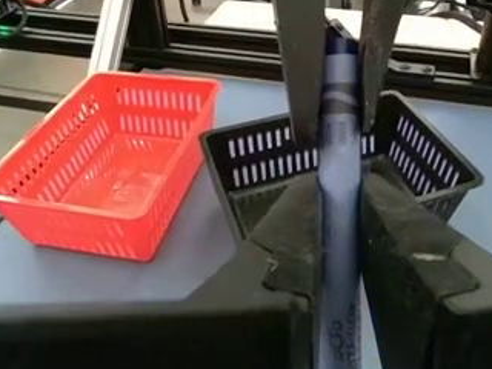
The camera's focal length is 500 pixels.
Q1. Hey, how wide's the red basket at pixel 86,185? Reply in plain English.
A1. Width-wise, the red basket at pixel 86,185 comes in at 4.7 in.

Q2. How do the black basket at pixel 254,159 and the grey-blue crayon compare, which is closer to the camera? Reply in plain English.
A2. The black basket at pixel 254,159 and the grey-blue crayon differ in depth, and the closer of them is the grey-blue crayon.

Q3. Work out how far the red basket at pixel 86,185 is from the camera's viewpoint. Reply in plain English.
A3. From the lens, the red basket at pixel 86,185 is about 15.3 in away.

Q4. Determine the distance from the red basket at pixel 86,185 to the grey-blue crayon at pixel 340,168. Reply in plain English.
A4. The actual distance between the red basket at pixel 86,185 and the grey-blue crayon at pixel 340,168 is close to 13.1 in.

